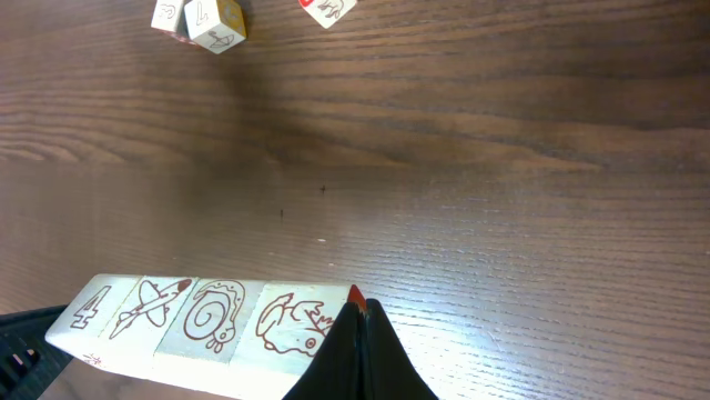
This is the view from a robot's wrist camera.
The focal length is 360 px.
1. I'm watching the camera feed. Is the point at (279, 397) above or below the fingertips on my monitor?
below
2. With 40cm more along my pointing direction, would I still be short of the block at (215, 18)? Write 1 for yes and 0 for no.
0
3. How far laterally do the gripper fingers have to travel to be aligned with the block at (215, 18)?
9.8cm left
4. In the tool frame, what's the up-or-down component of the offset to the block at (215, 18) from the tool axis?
8.2cm up
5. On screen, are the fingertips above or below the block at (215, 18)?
below
